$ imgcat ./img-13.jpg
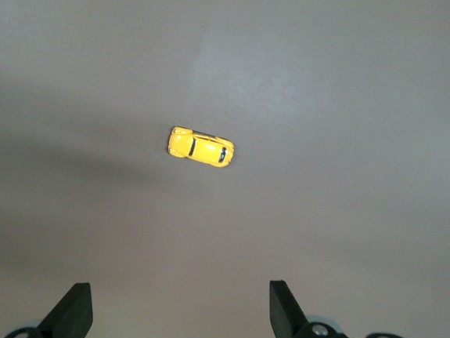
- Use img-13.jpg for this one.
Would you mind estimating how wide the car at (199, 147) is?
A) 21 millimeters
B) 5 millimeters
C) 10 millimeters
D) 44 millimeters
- D
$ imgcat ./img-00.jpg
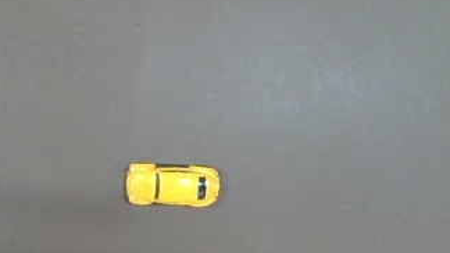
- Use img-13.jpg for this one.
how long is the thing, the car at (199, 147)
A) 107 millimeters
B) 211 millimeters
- A
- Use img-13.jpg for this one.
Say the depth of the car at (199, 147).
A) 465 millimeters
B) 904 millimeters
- A
